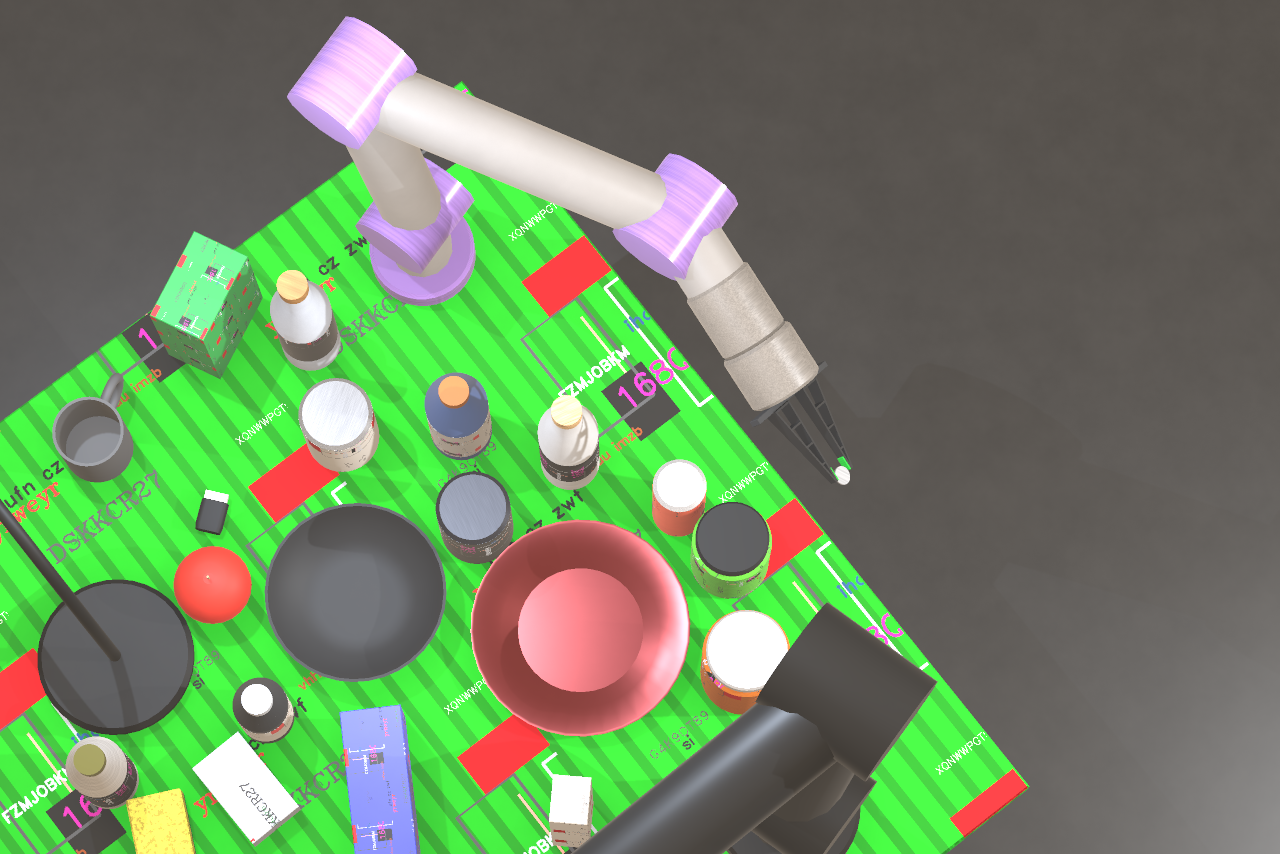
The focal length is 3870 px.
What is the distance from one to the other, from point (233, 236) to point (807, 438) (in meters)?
1.199

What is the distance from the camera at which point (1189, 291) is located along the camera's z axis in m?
4.621

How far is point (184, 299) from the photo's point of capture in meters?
3.809

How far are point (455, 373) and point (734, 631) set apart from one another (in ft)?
1.246

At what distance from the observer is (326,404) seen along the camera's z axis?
151.26 inches

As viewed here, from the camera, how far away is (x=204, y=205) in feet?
15.230

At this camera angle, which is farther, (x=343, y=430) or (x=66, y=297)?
(x=66, y=297)

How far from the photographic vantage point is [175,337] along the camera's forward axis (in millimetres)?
3854

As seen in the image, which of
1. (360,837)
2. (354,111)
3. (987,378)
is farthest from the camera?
(987,378)

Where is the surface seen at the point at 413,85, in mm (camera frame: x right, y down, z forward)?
(-205, -309, 3500)

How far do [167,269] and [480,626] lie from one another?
36.49 inches

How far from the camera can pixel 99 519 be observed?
3.928 meters

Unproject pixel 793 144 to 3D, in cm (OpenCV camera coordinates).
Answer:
(18.5, -34.1, 466.0)

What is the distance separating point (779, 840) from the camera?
3.668 metres

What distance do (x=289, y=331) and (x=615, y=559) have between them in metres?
0.404

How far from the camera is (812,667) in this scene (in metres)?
3.352

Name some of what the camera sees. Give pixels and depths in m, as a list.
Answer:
- box (206, 305): 3.808 m

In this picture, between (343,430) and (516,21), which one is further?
(516,21)
